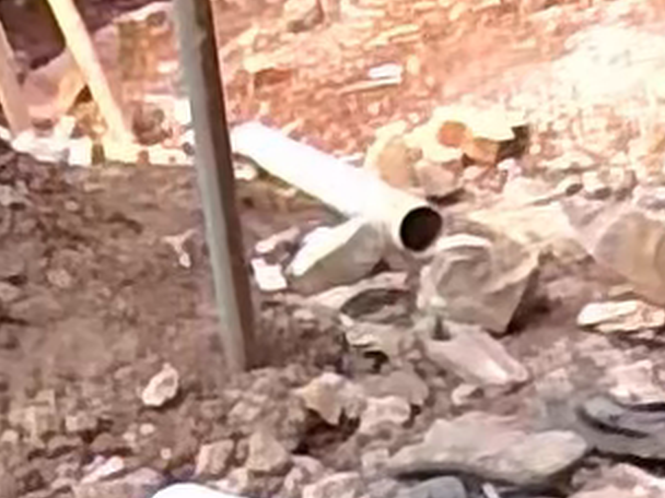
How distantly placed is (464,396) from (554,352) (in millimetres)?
161

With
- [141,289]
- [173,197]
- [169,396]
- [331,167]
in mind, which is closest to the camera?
[169,396]

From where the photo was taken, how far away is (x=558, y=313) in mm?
2033

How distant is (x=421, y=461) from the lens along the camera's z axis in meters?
1.570

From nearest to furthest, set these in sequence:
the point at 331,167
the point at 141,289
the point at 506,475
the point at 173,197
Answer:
the point at 506,475, the point at 141,289, the point at 173,197, the point at 331,167

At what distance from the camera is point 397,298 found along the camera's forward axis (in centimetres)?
200.7

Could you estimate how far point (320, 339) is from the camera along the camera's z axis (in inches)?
75.15

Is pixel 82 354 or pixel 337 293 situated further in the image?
pixel 337 293

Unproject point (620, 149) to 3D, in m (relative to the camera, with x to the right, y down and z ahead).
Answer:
(0.569, -0.197, 2.841)

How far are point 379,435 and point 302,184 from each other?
4.228ft

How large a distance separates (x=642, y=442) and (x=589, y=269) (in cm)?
82.5

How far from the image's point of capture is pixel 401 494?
5.008ft

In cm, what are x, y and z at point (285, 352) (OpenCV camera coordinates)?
(-6.2, 13.7, 189.9)

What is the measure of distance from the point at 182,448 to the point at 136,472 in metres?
0.071

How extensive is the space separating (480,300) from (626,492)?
64.6cm

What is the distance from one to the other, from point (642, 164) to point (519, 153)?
259mm

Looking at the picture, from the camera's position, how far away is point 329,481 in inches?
62.18

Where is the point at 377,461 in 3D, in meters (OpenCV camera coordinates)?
(0.051, 0.242, 1.623)

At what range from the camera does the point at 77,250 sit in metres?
1.966

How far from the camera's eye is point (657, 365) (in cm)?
180.1

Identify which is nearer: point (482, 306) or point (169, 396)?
point (169, 396)

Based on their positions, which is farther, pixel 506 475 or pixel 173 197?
pixel 173 197

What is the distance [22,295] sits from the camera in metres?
1.901
